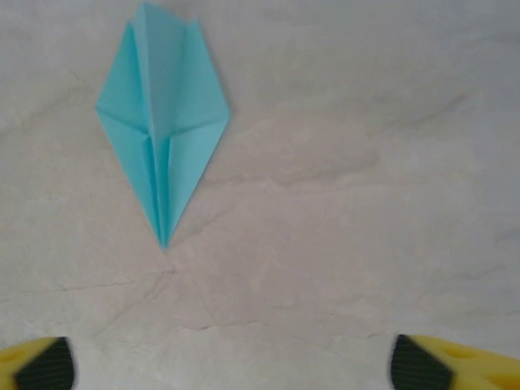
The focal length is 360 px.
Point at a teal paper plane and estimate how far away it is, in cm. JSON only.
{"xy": [161, 108], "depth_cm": 29.5}
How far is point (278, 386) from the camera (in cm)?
29.8
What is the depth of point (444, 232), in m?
0.304
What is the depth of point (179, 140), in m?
0.312
